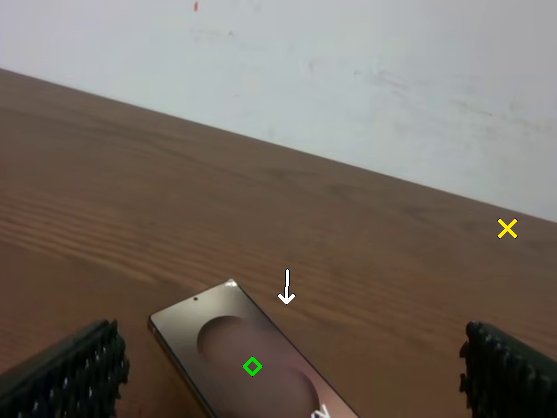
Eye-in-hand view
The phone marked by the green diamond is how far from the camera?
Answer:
10.3 inches.
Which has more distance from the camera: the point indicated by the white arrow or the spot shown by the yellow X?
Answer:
The spot shown by the yellow X.
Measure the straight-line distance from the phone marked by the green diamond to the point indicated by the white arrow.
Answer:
3.1 inches.
